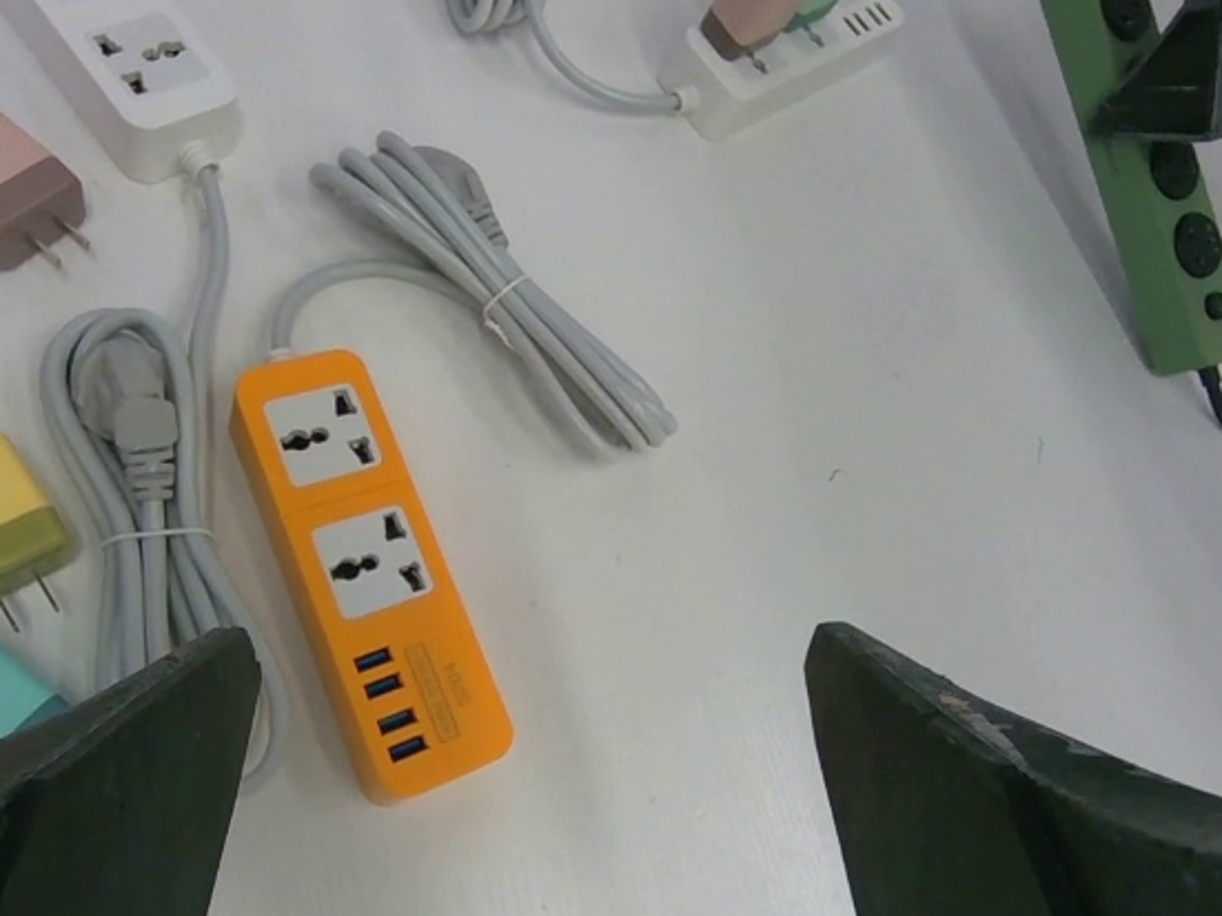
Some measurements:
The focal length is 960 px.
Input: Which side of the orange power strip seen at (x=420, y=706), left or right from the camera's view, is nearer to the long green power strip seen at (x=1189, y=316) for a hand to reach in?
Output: right
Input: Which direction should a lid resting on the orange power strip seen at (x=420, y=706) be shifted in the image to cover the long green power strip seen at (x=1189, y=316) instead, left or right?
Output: right
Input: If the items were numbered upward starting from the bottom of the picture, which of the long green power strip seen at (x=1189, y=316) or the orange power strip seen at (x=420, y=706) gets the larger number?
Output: the long green power strip
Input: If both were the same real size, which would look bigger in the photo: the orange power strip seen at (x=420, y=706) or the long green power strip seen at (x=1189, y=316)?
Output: the orange power strip
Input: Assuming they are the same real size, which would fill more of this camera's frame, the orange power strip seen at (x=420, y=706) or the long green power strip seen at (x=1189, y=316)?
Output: the orange power strip
